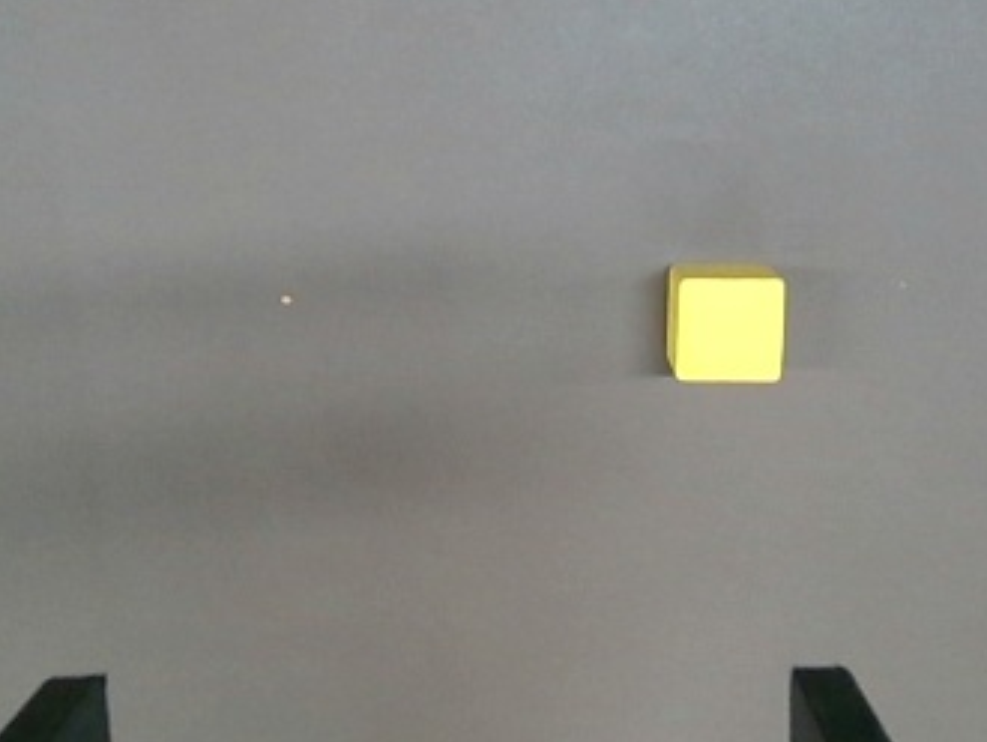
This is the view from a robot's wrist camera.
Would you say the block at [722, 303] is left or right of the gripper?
Looks like right.
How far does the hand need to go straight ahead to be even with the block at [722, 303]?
About 38.5 cm along the axis.
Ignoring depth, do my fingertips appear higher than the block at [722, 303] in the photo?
No.
